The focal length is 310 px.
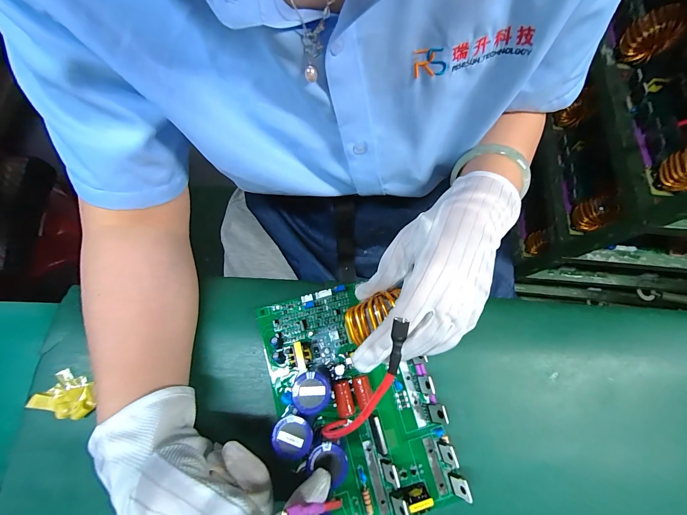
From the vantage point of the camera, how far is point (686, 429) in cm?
28.5

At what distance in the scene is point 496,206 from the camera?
24.6cm

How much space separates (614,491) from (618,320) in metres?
0.154

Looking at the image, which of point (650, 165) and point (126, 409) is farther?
point (650, 165)

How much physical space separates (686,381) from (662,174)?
0.727 ft

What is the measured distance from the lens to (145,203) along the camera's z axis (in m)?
0.273

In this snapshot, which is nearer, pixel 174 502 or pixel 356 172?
pixel 174 502

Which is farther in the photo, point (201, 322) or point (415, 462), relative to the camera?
point (201, 322)

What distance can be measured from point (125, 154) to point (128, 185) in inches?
1.09

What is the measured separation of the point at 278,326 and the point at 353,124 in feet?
0.633

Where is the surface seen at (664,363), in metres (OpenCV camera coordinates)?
(0.316, 0.105, 0.300)

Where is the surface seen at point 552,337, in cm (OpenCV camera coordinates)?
(20.4, 7.8, 29.8)

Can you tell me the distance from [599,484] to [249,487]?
0.302 metres

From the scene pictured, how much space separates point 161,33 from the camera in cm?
20.6

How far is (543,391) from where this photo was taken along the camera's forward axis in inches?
11.35

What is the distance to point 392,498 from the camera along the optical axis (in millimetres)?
241

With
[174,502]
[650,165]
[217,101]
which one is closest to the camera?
[174,502]

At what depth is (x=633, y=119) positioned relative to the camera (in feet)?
1.281

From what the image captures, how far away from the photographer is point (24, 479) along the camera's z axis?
248 mm

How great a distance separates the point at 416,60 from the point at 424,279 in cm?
15.9

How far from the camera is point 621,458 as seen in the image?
0.278 meters

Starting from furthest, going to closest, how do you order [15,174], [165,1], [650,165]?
[15,174], [650,165], [165,1]

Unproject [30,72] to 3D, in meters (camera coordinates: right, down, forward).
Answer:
(-0.211, -0.125, 0.206)
